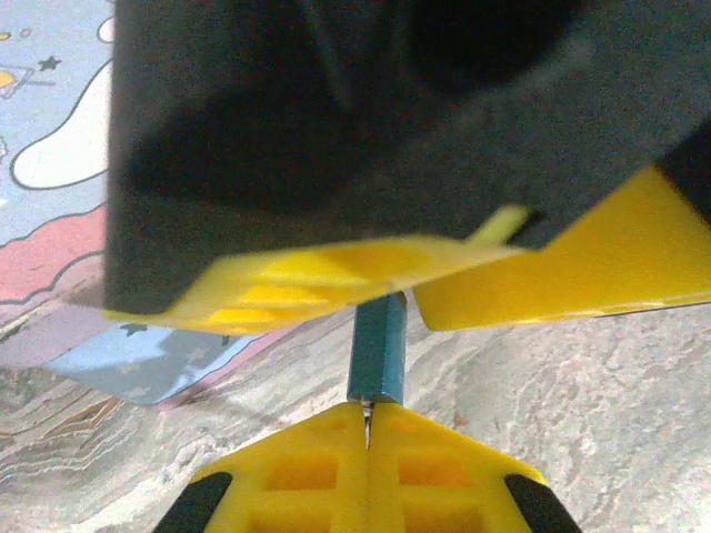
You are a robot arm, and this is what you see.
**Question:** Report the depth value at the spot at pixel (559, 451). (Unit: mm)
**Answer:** 129 mm.

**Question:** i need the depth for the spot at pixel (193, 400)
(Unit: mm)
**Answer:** 144 mm.

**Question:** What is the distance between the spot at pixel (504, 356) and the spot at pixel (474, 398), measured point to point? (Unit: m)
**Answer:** 0.017 m.

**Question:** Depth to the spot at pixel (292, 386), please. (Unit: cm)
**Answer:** 14.4 cm.

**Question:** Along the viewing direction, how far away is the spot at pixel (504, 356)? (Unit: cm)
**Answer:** 14.4 cm.

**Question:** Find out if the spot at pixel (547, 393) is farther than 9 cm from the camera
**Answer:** Yes.

